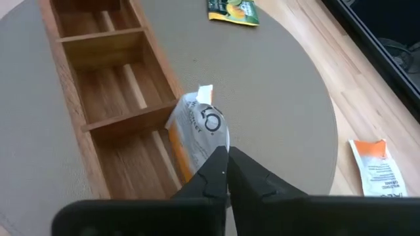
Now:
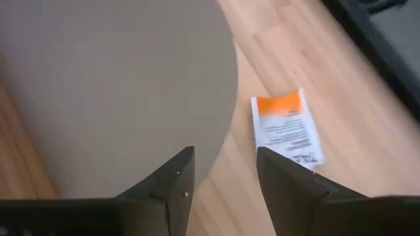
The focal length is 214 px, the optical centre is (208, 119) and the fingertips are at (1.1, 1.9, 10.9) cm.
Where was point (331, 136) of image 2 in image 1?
[411, 183]
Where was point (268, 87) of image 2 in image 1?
[358, 135]
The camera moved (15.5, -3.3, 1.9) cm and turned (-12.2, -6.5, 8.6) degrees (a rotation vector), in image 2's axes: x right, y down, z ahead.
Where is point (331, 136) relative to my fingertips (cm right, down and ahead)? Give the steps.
Same point in image 1: (411, 183)
Lens distortion: small
With the camera's turn undone = (411, 183) rotated by (12.2, 6.5, -8.6) degrees = (461, 105)
Disparity in x = 461 - 331 = 130 px
Pixels from centre = 461 - 208 = 253 px
Depth = (focal length × move right - pixels from centre × move ahead) / disparity = (214 × 15.5 - 253 × 1.9) / 130 = (3317 - 480.7) / 130 = 2836.3 / 130 = 21.8 cm
Right of the camera ≈ 12.7 cm
Down from the camera ≈ 1.8 cm
Offset = (right, down, depth) - fingertips = (12.7, 1.8, 21.8) - (1.1, 1.9, 10.9) = (11.6, -0.1, 10.9) cm
Between the fingers? no
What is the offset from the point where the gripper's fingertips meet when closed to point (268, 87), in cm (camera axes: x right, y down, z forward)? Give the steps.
Same point in image 1: (358, 135)
Lens distortion: small
With the camera's turn undone = (358, 135) rotated by (12.2, 6.5, -8.6) degrees = (398, 61)
Disparity in x = 398 - 268 = 130 px
Pixels from centre = 398 - 208 = 190 px
Depth = (focal length × move right - pixels from centre × move ahead) / disparity = (214 × 15.5 - 190 × 1.9) / 130 = (3317 - 361) / 130 = 2956 / 130 = 22.7 cm
Right of the camera = (x - centre x) × depth / focal length = (268 - 208) × 22.7 / 214 = 6.4 cm
Down from the camera = (y - centre y) × depth / focal length = (87 - 119) × 22.7 / 214 = -3.4 cm
Offset = (right, down, depth) - fingertips = (6.4, -3.4, 22.7) - (1.1, 1.9, 10.9) = (5.3, -5.3, 11.8) cm
Between the fingers? no
